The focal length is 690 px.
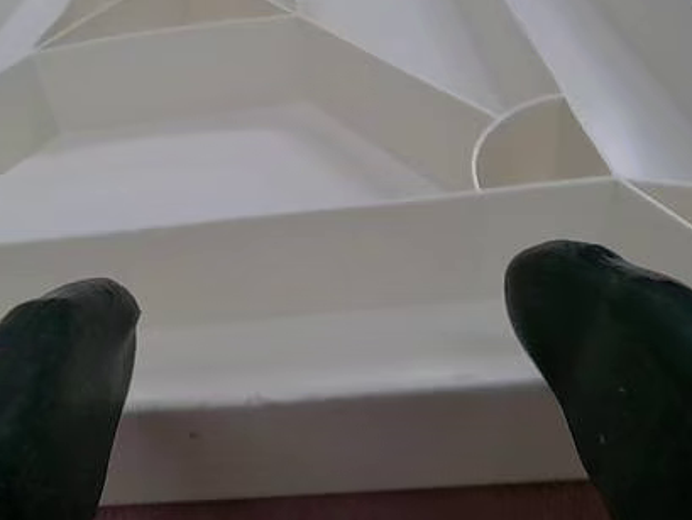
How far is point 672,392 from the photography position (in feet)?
0.23

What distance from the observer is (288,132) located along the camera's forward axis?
0.20m

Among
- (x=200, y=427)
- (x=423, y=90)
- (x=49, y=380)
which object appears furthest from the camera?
(x=423, y=90)

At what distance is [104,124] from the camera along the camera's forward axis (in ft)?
0.69

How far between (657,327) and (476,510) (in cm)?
5.3

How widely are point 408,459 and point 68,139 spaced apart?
0.15 meters

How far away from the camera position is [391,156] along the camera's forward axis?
0.18 m

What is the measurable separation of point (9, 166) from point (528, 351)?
6.35 inches

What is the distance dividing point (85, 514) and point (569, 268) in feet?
0.22

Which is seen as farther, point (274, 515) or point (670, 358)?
point (274, 515)

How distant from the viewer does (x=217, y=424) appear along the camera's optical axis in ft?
0.34

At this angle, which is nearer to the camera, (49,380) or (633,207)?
(49,380)

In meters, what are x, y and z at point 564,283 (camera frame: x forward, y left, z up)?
(0.091, -0.028, -0.003)

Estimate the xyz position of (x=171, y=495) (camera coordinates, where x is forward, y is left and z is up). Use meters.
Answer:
(0.116, 0.030, -0.040)

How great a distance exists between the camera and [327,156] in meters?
0.18

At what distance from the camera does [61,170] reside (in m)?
0.19

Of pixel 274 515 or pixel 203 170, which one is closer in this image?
pixel 274 515

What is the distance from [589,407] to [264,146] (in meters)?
0.13

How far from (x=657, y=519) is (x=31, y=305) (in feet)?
0.23

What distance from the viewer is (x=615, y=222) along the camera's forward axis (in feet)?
0.40

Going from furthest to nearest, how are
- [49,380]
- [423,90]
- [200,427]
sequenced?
[423,90] > [200,427] > [49,380]

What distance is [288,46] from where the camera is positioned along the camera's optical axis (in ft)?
0.67

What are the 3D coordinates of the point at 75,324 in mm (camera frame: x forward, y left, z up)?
(77, 31, -7)
